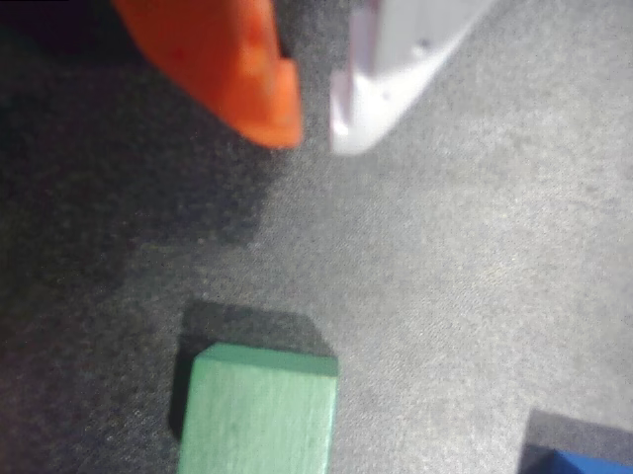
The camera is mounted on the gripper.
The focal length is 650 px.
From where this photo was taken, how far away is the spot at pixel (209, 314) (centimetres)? 15.3 cm
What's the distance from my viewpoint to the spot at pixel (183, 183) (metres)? 0.155 m
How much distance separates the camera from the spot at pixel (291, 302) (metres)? 0.157 m
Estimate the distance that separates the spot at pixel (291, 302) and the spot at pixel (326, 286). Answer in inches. 0.4 in
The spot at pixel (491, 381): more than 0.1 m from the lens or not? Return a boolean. True
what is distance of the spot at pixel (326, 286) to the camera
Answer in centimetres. 15.9 cm
